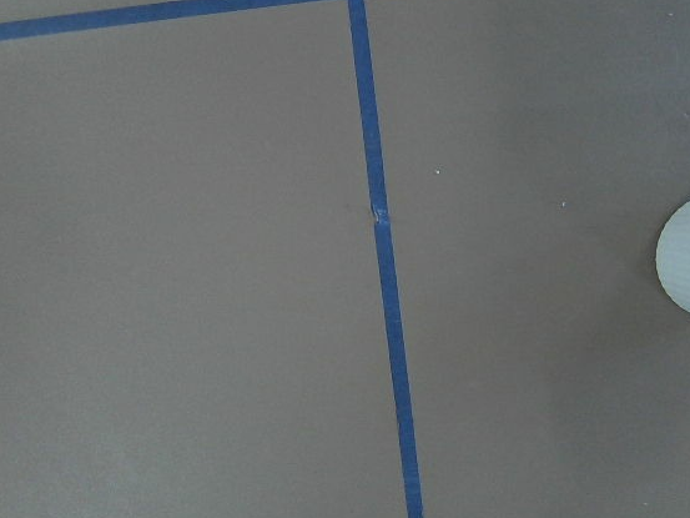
- Need depth of the spot at (256,142) from the camera. Roughly is fine.
- ~34 cm
- The spot at (542,207): more than 20 cm from the lens or not?
- yes
- If I drew a straight line from the spot at (13,28) to the spot at (54,393), how long would it be? Roughly is fine.
- ~22 cm
- What distance is the spot at (13,28) from the camera at? Roughly is fine.
- ~33 cm
- Find the real distance, not the image one, between the spot at (256,142) and the spot at (232,246). Roughly is fine.
- ~6 cm
- Could you estimate how far the spot at (54,393) is from the camera? Roughly is fine.
- ~36 cm
